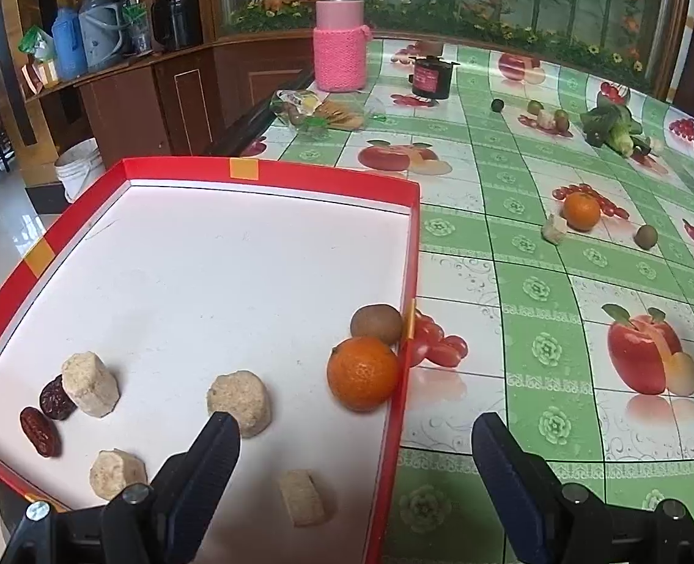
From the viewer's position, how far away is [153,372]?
0.175 meters

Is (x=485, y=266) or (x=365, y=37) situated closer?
(x=485, y=266)

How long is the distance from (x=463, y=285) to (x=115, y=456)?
0.711ft

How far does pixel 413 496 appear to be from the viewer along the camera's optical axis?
14.4 cm

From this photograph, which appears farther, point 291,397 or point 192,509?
point 291,397

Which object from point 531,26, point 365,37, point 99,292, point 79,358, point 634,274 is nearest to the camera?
point 79,358

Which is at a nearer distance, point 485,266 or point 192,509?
point 192,509

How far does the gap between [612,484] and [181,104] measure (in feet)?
5.295

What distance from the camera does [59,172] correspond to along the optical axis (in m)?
1.387

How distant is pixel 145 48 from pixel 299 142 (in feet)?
4.498

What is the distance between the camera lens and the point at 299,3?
1.103 metres

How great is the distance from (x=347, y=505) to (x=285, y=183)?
228 mm

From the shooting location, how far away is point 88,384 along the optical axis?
142mm

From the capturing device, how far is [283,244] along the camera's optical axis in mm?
248

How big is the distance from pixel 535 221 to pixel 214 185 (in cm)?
27.0

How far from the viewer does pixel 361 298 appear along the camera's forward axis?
0.717 feet

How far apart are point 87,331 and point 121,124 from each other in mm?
1522

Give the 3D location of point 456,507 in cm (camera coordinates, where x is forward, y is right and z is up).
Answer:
(13.9, 4.8, -9.8)

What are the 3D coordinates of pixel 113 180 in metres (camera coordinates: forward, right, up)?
(0.277, -0.204, 0.094)

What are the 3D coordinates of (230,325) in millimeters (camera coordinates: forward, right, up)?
(200, -64, -23)

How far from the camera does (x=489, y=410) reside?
173mm

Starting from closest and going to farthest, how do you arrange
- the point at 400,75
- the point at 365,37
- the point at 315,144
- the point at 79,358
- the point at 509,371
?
the point at 79,358
the point at 509,371
the point at 315,144
the point at 365,37
the point at 400,75

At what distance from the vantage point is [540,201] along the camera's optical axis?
0.312 metres
